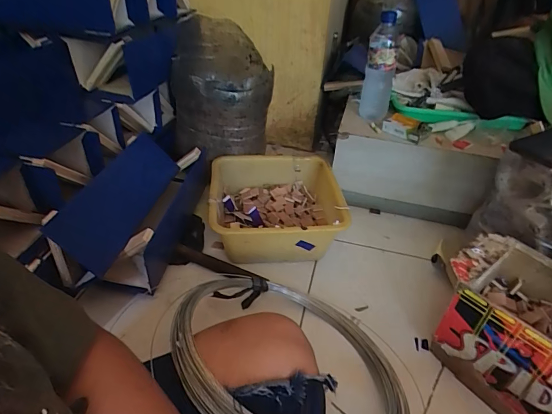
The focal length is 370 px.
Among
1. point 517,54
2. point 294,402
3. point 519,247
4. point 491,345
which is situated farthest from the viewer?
point 517,54

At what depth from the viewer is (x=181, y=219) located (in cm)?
79.7

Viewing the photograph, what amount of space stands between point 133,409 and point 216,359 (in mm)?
159

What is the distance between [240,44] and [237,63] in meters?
0.07

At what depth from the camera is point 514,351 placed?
485 millimetres

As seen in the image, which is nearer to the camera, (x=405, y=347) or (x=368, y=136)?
(x=405, y=347)

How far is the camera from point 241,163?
34.05 inches

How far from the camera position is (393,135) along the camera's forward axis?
798 mm

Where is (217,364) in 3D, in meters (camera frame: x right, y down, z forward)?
(-0.066, 0.179, 0.415)

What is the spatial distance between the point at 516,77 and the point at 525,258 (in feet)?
1.31

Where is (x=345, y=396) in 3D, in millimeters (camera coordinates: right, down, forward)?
(105, 285, 550)

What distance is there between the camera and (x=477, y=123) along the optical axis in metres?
0.81

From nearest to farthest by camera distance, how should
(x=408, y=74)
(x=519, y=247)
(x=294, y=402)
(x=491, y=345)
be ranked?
(x=294, y=402)
(x=491, y=345)
(x=519, y=247)
(x=408, y=74)

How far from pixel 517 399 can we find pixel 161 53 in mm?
922

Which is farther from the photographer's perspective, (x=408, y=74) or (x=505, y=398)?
(x=408, y=74)

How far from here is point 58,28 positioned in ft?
2.35

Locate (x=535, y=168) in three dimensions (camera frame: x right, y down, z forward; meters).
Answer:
(0.429, -0.064, 0.605)

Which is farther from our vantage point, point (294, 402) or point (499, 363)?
point (499, 363)

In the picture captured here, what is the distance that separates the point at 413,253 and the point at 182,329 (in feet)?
1.80

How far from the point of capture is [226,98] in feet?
2.48

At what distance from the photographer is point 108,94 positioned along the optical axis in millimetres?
777

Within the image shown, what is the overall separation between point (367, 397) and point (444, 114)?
611 mm

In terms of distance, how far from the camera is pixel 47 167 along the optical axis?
1.935ft
